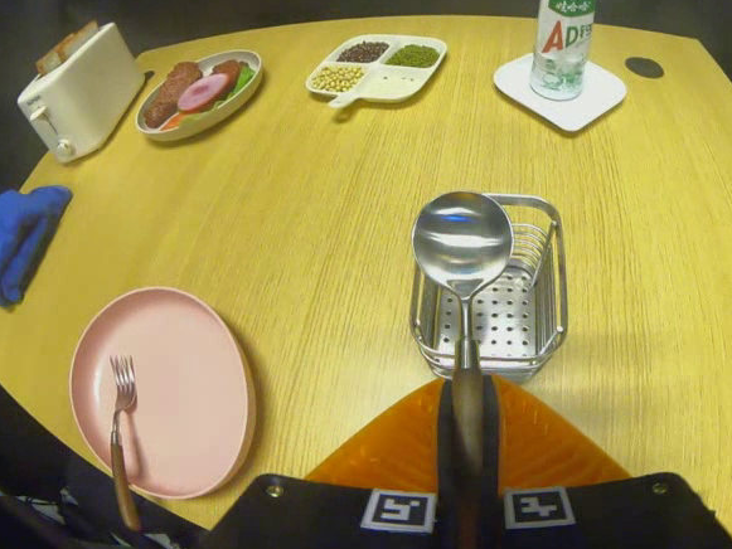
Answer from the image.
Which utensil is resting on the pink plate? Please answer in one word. Fork
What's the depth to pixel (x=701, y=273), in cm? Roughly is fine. 23 cm
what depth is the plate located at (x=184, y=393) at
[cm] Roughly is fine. 28 cm
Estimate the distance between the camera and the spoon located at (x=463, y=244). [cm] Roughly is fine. 16 cm
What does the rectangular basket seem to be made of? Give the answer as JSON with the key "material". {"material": "metal"}
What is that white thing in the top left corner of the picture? A toaster with bread
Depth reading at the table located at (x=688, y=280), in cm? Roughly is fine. 23 cm
